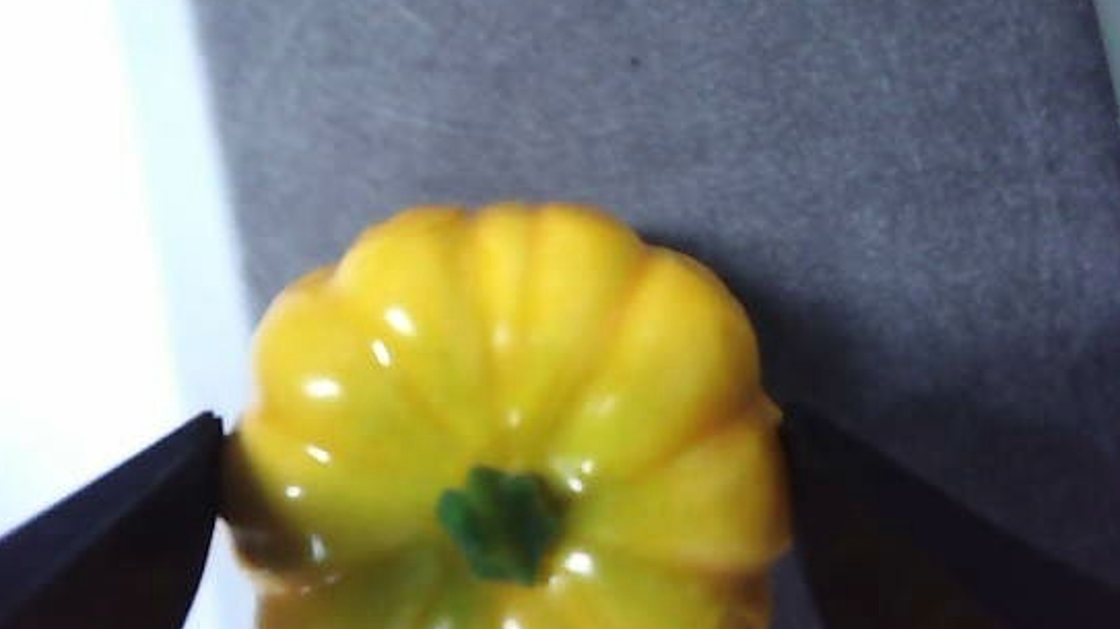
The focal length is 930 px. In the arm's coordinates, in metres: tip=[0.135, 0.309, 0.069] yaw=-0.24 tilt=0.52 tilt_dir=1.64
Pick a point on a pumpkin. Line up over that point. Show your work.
Pumpkin: at (508, 438)
Where the gripper would land: (506, 441)
Gap right in the image: about 0.004 m
Gap up in the image: about 0.002 m
Image right, in the arm's axes = (cos(yaw), sin(yaw)) = (cos(-0.24), sin(-0.24)) = (0.971, -0.238)
Image up, in the arm's axes = (-sin(yaw), cos(yaw)) = (0.238, 0.971)
Move = gap right * image right + gap up * image up = 0.004 * (0.971, -0.238) + 0.002 * (0.238, 0.971) = (0.004, 0.001) m
Target = tip + move = (0.135, 0.309) + (0.004, 0.001) = (0.139, 0.310) m
Distance to move = sqrt(0.004^2 + 0.001^2) = 0.004 m
Already lined up (within 0.02 m)? 0.004 < 0.02, so yes
